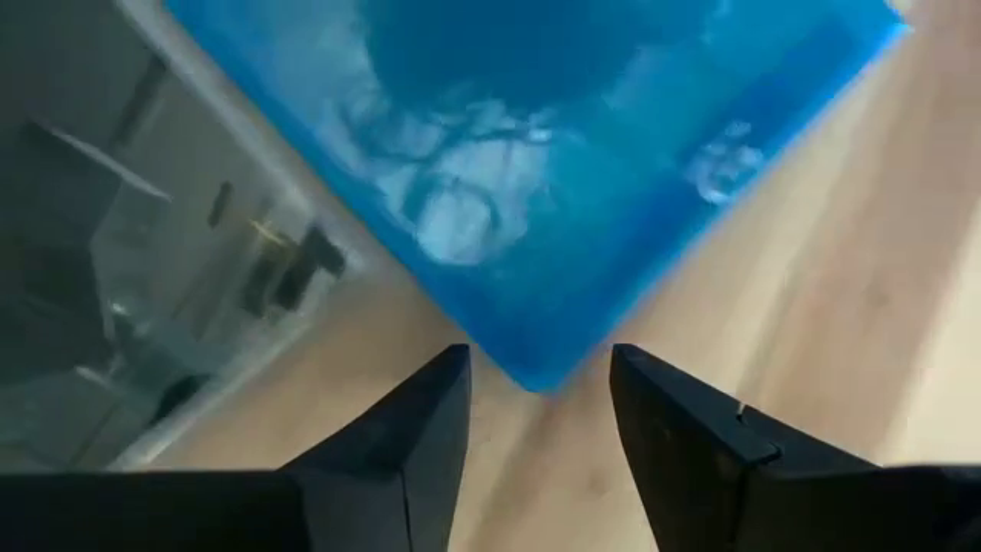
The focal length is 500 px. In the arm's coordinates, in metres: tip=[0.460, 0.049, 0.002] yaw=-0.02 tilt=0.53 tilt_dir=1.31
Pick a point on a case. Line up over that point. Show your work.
Case: pixel (567, 169)
Where the gripper would land: (539, 361)
Error right in the image ≈ 0.007 m
Error up in the image ≈ 0.047 m
Image right, in the arm's axes = (cos(yaw), sin(yaw)) = (cos(-0.02), sin(-0.02)) = (1.000, -0.020)
Image up, in the arm's axes = (-sin(yaw), cos(yaw)) = (0.020, 1.000)
Move = error right × image right + error up × image up = 0.007 × (1.000, -0.020) + 0.047 × (0.020, 1.000) = (0.008, 0.047) m
Goal = tip + move = (0.460, 0.049) + (0.008, 0.047) = (0.468, 0.096) m
Distance to move = √(0.008² + 0.047²) = 0.048 m
Already lined up (within 0.02 m)? 0.048 ≥ 0.02, so no
